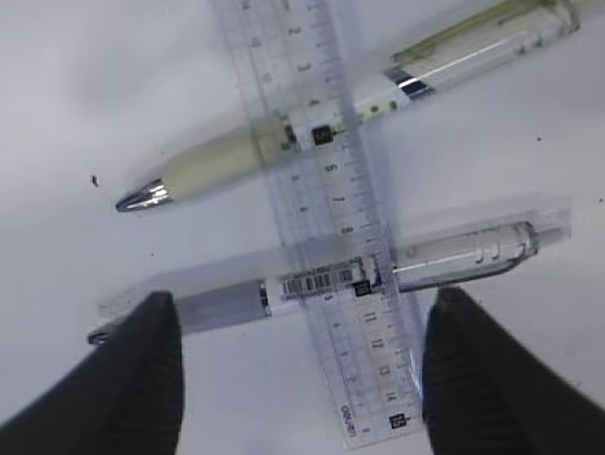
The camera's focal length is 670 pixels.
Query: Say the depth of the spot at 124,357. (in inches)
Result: Approximately 3.7 inches
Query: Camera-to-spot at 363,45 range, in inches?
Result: Approximately 7.3 inches
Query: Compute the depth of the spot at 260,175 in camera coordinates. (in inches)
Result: Approximately 7.8 inches
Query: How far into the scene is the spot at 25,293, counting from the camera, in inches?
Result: Approximately 8.2 inches
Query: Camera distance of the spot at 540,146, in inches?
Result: Approximately 7.9 inches
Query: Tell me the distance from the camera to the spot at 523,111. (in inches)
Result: Approximately 7.7 inches
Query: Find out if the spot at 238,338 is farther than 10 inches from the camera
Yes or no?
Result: No
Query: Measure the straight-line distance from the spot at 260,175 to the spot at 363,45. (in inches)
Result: Approximately 1.9 inches
